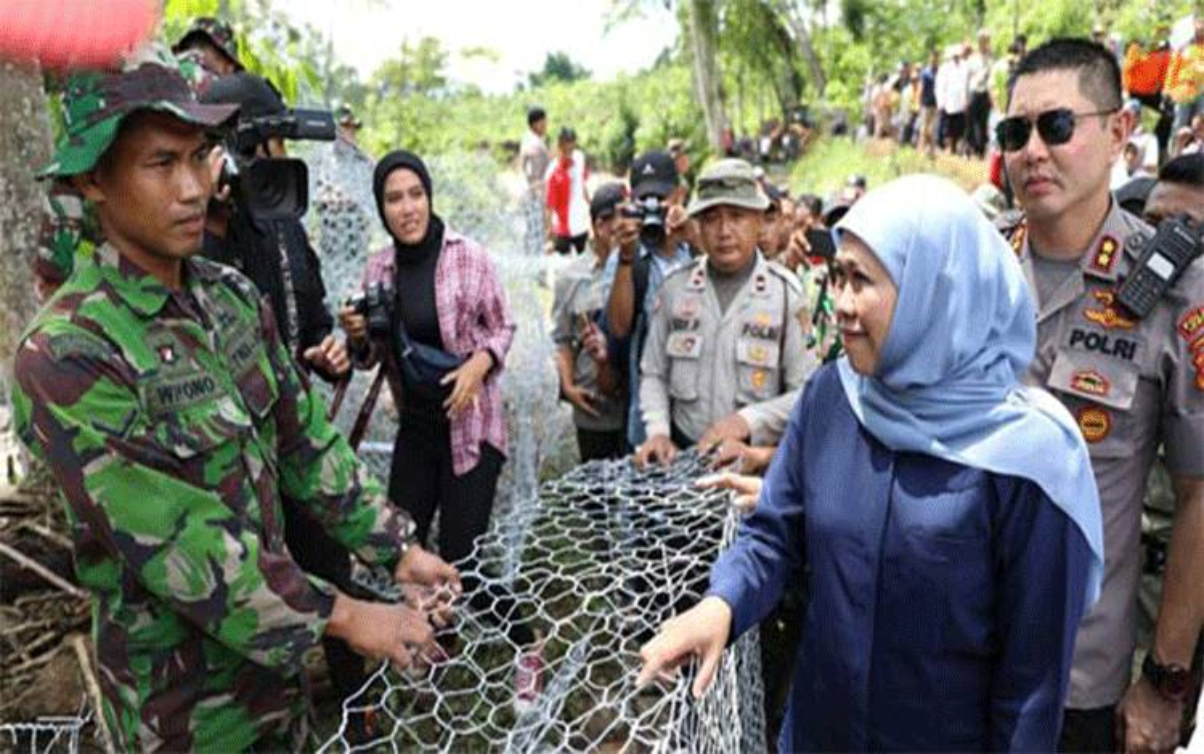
The cameraman at 299,332 from the spot at pixel 129,10, distance?
A. 0.90 m B. 1.71 m
A

The woman in white hijab at 915,504 from the soldier in camouflage uniform at 191,449, distance?
A. 0.54 m B. 0.90 m
B

The spot at pixel 1042,268 from the video camera at 256,130, distance?
A. 0.95 m B. 1.37 m
B

The spot at pixel 776,318 from the spot at pixel 1018,565, distance?
A. 1.56 m B. 1.04 m
B

At what distance from the camera does the video camera at 256,130 appear?
A. 1.56 m B. 4.80 m C. 3.30 m D. 2.27 m
D

